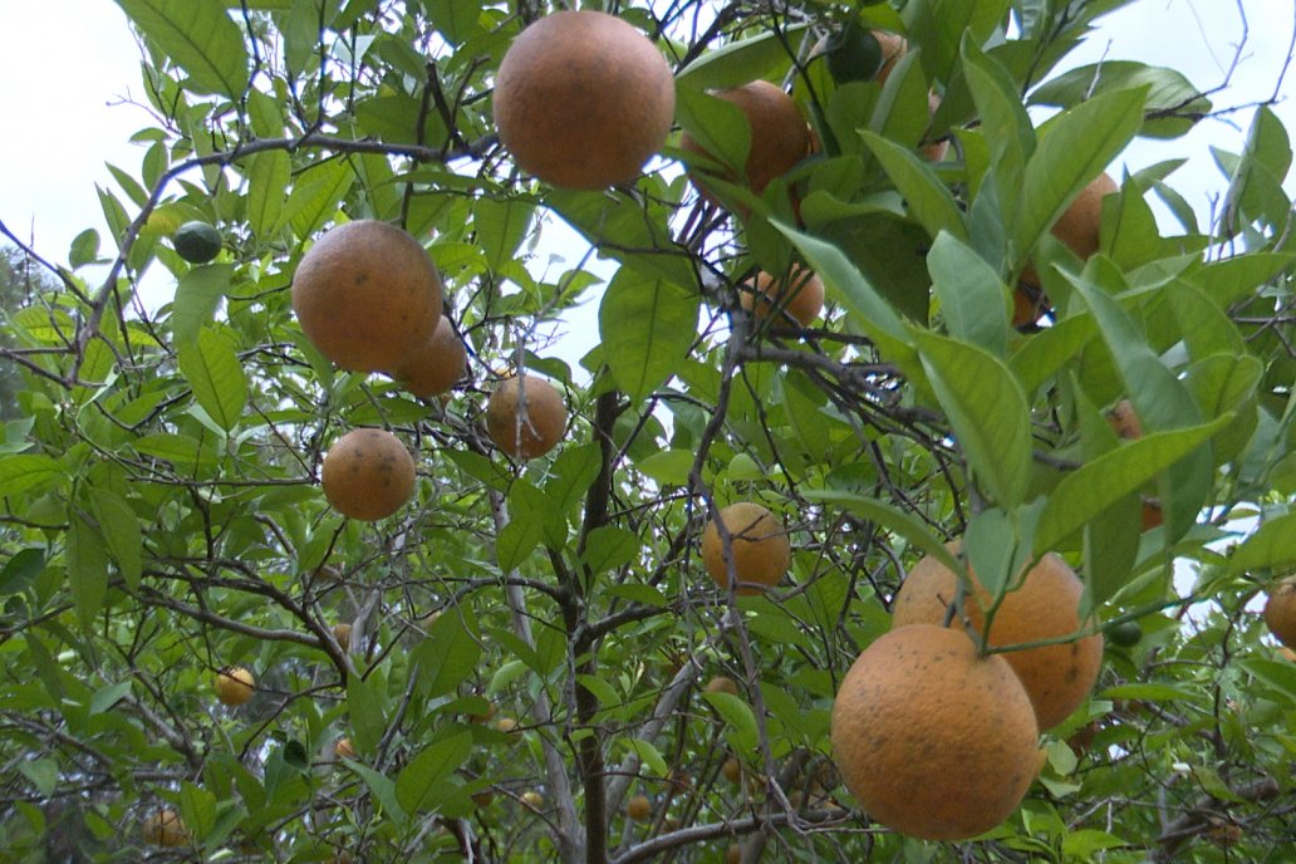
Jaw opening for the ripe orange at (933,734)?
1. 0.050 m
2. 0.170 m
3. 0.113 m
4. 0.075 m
4
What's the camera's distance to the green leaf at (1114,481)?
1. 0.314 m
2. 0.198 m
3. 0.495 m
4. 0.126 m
3
